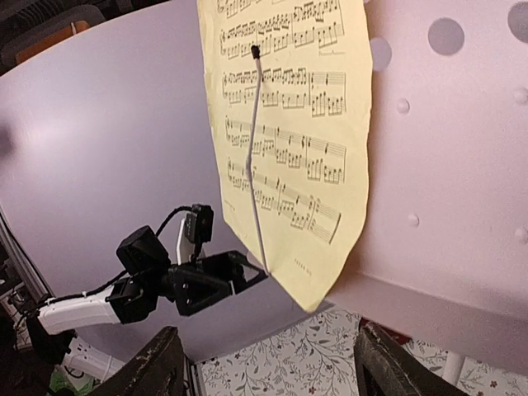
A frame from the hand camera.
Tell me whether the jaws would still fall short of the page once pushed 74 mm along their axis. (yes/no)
Yes.

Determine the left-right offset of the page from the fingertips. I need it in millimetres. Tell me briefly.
For the page: 32 mm right.

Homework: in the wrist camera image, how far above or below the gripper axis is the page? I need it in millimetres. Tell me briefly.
Offset is 21 mm up.

